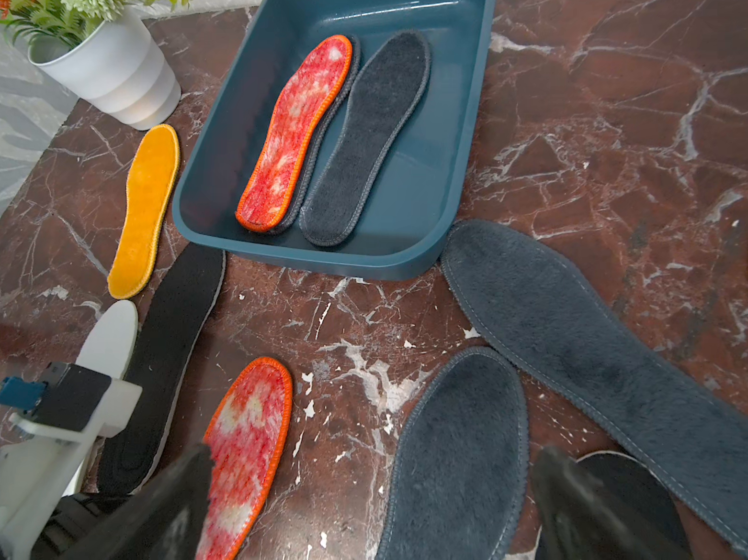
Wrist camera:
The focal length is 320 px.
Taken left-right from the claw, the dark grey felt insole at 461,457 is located 6.1 cm right.
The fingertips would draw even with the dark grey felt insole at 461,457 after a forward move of 8.1 cm.
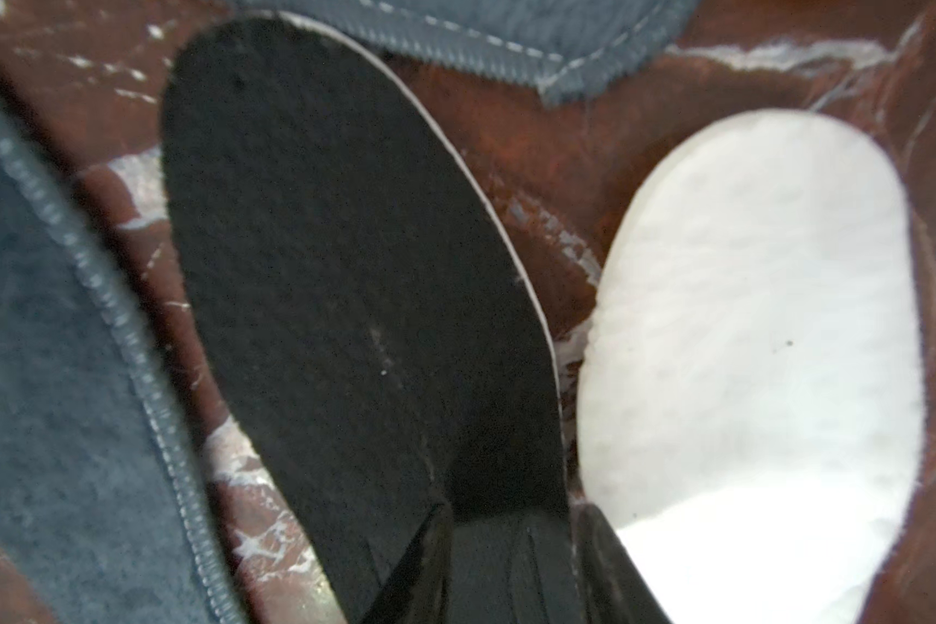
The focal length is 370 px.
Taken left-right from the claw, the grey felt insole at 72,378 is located 10.4 cm left.
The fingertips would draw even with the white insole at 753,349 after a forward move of 1.0 cm.
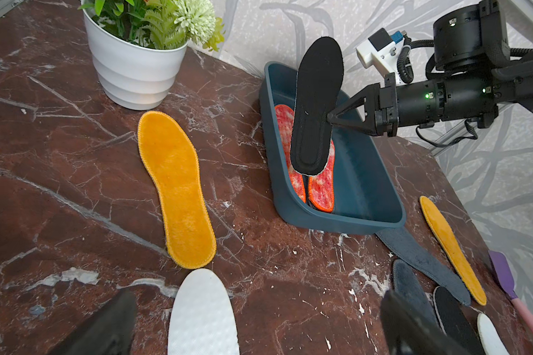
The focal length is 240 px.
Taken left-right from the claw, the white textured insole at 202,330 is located 6.1 cm left.
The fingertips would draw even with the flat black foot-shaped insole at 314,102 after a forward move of 32.0 cm.
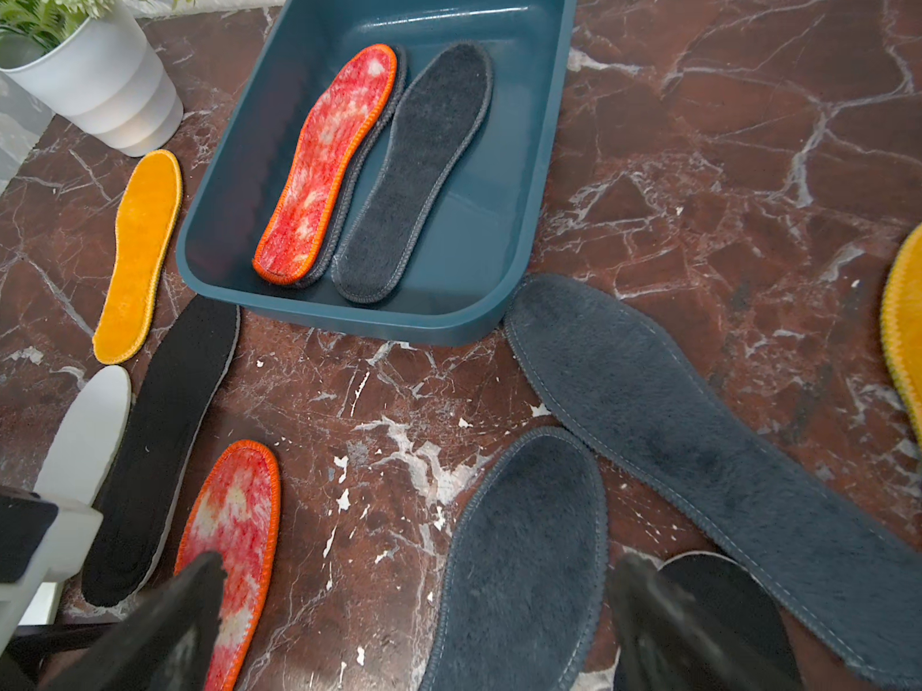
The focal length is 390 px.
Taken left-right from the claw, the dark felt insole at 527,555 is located 6.3 cm right.
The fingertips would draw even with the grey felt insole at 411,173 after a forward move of 28.7 cm.
